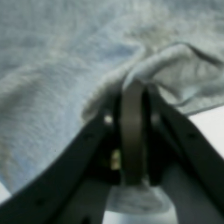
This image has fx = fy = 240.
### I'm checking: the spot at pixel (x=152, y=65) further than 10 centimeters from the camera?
Yes

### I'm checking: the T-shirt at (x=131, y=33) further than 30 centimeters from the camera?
No

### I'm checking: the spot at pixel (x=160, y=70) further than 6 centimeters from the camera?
Yes

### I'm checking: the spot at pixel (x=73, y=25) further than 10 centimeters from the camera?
Yes

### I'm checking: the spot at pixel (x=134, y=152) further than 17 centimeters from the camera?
No

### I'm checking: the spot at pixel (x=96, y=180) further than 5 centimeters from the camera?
Yes

